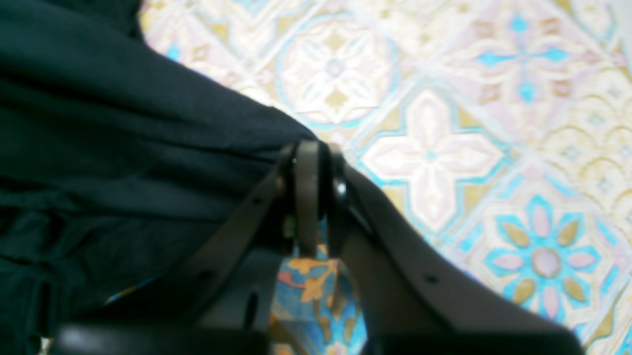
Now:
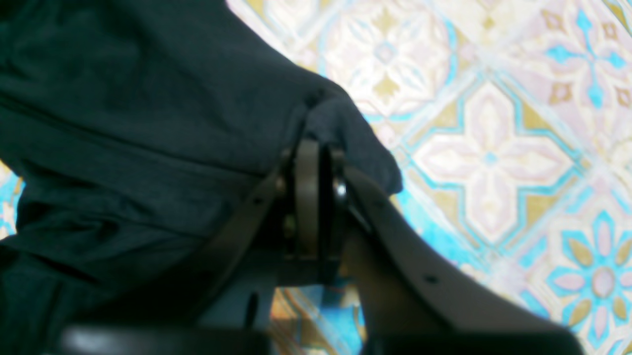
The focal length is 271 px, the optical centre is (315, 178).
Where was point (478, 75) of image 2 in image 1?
[417, 82]
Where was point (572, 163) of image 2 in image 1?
[502, 155]
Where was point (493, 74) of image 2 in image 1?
[430, 81]
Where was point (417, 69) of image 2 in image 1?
[363, 81]
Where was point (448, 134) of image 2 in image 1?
[392, 136]
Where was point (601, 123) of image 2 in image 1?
[528, 118]
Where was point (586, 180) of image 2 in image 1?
[516, 168]
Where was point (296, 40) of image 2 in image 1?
[256, 62]
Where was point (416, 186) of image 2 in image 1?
hidden
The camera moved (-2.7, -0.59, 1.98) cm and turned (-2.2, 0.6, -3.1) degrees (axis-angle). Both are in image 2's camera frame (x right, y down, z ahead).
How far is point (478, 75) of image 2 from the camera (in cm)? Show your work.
In image 1: (417, 82)
Lens distortion: small
Without the rotation = (417, 82) rotated by (2.2, -0.6, 3.1) degrees = (421, 76)
Shift in x = 421 − 478 = -57 px
Pixels from centre = 421 − 315 = 106 px
Depth = (focal length × move right − pixels from centre × move ahead) / shift = (271 × (-2.7) − 106 × 1.98) / (-57) = (-731.7 − 209.88) / (-57) = -941.58 / (-57) = 16.5 cm
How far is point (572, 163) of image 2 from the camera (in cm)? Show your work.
In image 1: (502, 155)
Lens distortion: small
Without the rotation = (502, 155) rotated by (2.2, -0.6, 3.1) degrees = (500, 155)
Shift in x = 500 − 572 = -72 px
Pixels from centre = 500 − 315 = 185 px
Depth = (focal length × move right − pixels from centre × move ahead) / shift = (271 × (-2.7) − 185 × 1.98) / (-72) = (-731.7 − 366.3) / (-72) = -1098 / (-72) = 15.2 cm
